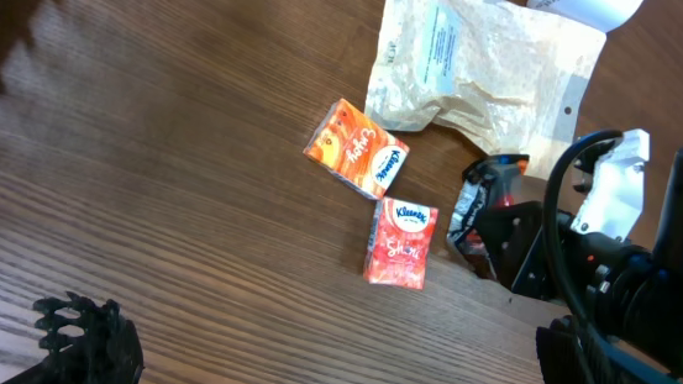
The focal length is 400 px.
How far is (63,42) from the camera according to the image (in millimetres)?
280

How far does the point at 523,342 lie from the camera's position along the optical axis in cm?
42.7

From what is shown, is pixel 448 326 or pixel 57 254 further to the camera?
pixel 448 326

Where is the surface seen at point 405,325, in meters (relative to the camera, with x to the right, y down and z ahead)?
(0.061, 0.127, 0.378)

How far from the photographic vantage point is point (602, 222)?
0.918 feet

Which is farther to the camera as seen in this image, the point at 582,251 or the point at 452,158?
the point at 452,158

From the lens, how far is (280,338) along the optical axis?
33.9cm

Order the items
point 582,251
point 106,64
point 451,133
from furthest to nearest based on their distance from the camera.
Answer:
point 451,133 > point 106,64 > point 582,251

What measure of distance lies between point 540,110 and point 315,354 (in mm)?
315

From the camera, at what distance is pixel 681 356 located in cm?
20.1

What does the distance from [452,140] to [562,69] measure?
0.132 metres

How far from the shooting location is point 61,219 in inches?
11.17

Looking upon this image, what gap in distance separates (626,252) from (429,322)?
7.54 inches

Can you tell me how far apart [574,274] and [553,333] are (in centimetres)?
20.6

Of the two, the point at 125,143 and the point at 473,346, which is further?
the point at 473,346

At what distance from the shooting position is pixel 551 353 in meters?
0.090

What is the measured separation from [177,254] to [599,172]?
1.037 feet

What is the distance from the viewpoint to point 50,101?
0.279 meters

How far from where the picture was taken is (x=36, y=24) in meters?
0.275

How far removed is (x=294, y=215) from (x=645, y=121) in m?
0.440

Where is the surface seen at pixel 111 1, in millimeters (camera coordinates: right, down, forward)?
(-165, -137, 289)

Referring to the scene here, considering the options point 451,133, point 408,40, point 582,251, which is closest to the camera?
point 582,251

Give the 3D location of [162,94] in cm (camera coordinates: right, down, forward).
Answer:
(-13.4, -7.3, 30.2)
